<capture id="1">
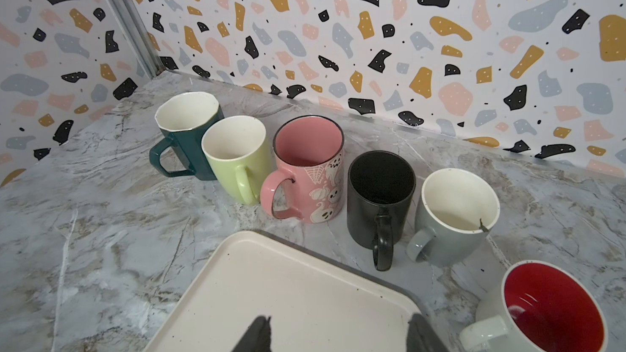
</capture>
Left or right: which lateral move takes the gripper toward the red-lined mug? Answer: right
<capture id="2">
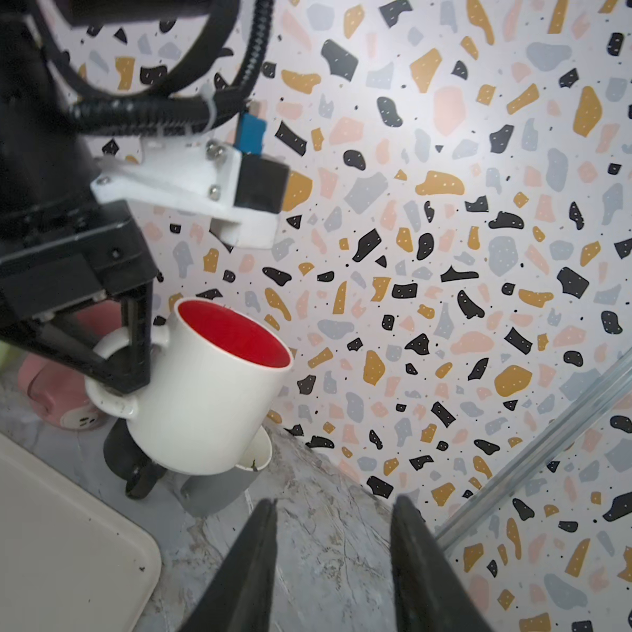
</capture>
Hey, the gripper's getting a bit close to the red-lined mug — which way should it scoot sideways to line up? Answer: left
